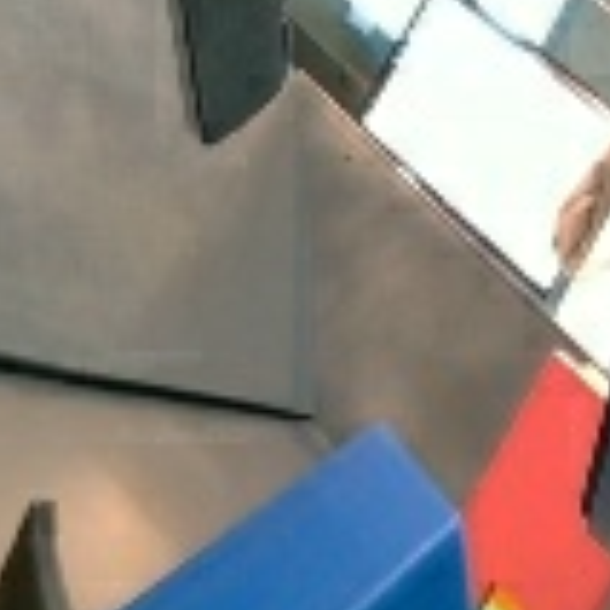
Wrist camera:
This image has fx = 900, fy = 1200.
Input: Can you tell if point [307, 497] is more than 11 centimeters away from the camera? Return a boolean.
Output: true
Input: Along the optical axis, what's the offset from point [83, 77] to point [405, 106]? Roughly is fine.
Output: 150 centimeters
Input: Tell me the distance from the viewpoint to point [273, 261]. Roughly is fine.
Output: 64 centimeters
